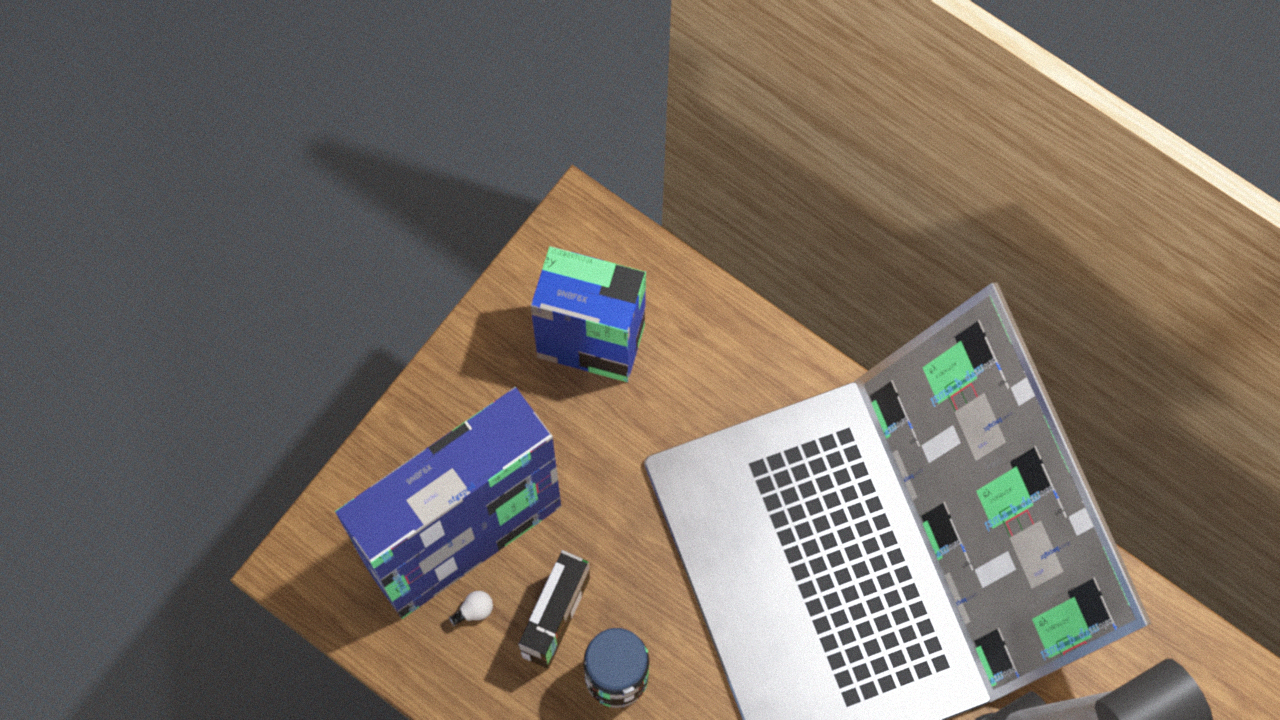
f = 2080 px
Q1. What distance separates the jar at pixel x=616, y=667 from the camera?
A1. The depth is 194 centimetres.

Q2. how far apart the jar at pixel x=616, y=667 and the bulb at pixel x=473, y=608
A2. Estimated: 18 centimetres.

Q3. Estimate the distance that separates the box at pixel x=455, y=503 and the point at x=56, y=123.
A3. Straight line: 140 centimetres.

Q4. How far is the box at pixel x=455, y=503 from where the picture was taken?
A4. 183 centimetres.

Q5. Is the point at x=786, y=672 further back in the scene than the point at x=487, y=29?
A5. no

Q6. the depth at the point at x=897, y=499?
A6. Close to 209 centimetres.

